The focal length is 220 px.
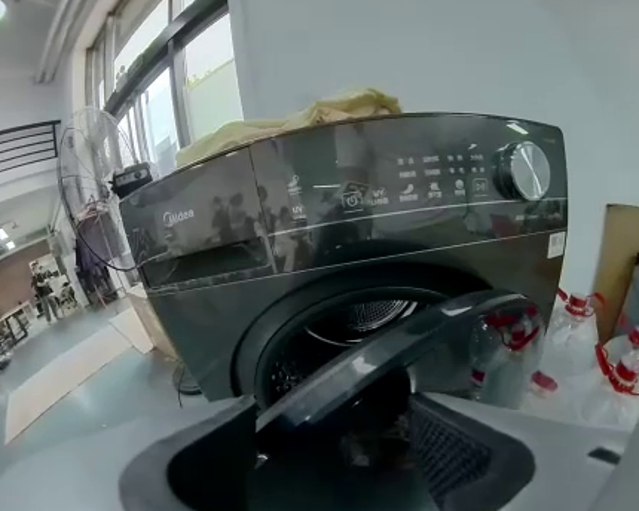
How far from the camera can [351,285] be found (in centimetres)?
24.0

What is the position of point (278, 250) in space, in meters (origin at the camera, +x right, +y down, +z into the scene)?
(-0.042, -0.006, 0.233)

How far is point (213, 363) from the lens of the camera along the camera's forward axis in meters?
0.291

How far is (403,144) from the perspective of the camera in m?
0.197

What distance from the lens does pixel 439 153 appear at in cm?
19.6

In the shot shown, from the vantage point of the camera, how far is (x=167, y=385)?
3.501ft

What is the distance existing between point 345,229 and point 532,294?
0.914 feet

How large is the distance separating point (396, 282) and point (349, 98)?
22.2 centimetres

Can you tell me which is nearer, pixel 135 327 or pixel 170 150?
pixel 135 327

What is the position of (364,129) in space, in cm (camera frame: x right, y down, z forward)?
(4.0, -11.8, 19.7)

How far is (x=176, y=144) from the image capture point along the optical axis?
1.814m

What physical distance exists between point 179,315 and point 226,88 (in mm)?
1878

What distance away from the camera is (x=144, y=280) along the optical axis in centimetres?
26.5

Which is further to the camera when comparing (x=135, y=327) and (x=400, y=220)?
(x=135, y=327)

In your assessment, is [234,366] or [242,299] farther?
[234,366]

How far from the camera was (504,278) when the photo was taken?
0.228 metres

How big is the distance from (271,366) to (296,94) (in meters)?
1.174

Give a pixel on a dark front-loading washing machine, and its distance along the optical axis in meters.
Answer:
(348,192), 0.212 meters
